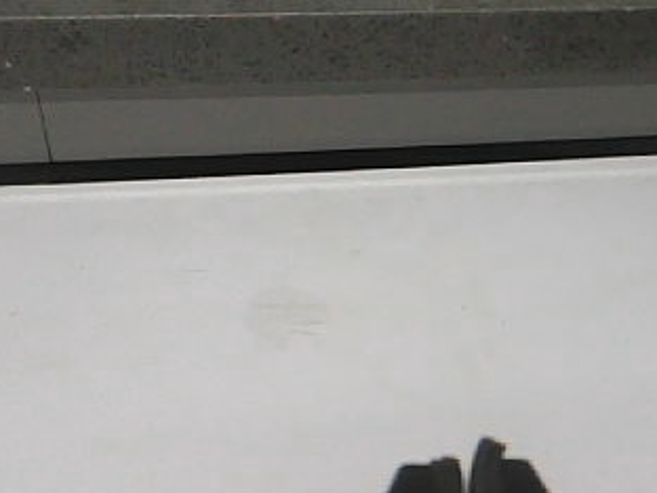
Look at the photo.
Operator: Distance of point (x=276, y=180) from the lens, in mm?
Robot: 601 mm
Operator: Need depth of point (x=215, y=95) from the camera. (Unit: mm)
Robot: 587 mm
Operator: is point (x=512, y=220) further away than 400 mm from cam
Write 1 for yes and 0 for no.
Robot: 1
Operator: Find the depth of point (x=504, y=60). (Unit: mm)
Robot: 568 mm
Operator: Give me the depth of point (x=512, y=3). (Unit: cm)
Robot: 55.6 cm
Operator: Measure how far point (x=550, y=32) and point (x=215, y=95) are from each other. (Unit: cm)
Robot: 18.7 cm
